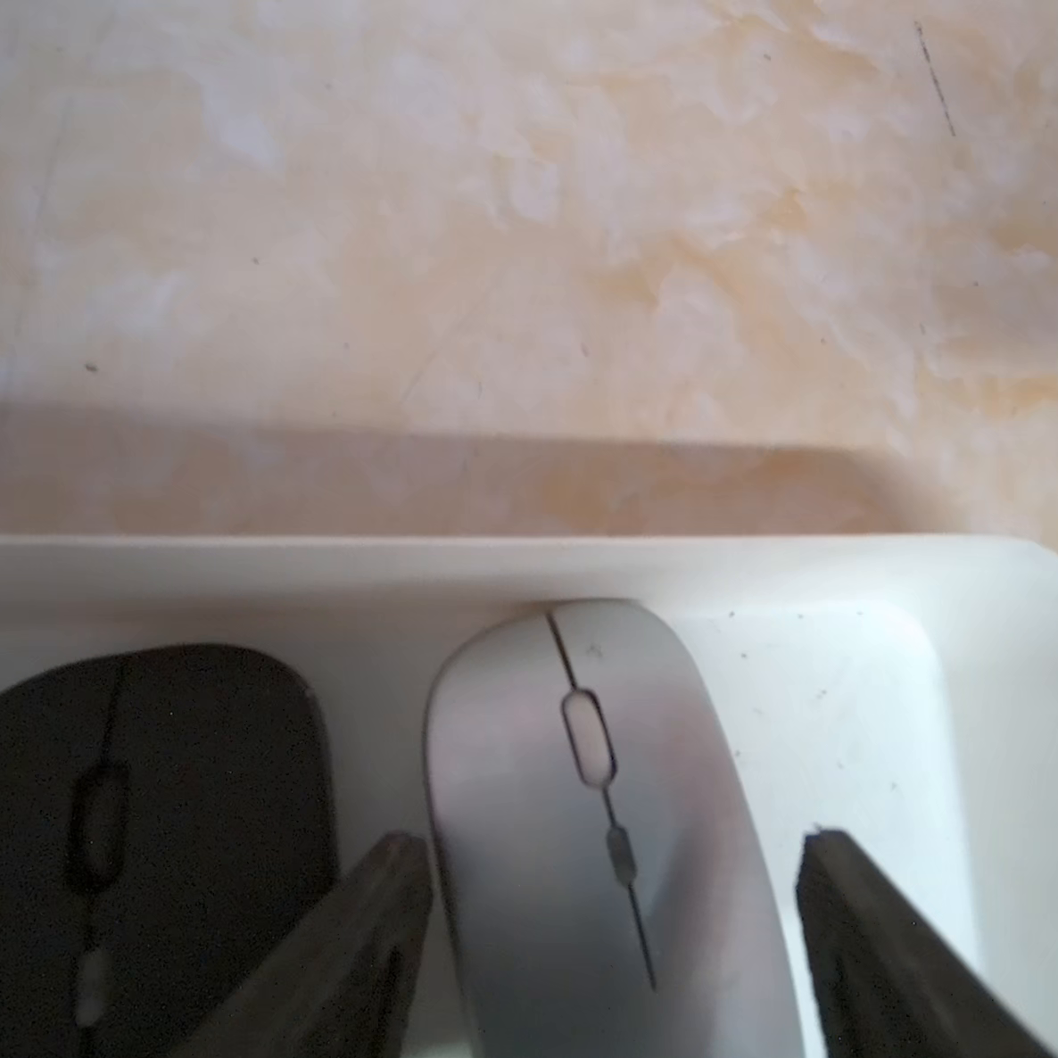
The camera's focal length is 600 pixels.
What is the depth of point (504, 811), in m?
0.103
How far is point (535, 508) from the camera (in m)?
0.137
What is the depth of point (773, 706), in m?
0.143
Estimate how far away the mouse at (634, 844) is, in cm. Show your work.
Actual size: about 5.8 cm
Opposite edges: (440, 884), (752, 821)
Size in the image = sqrt((752 - 440)^2 + (884 - 821)^2) = 318 px
Depth = focal length * actual size / size in the image = 600 * 5.8 / 318 = 10.9 cm
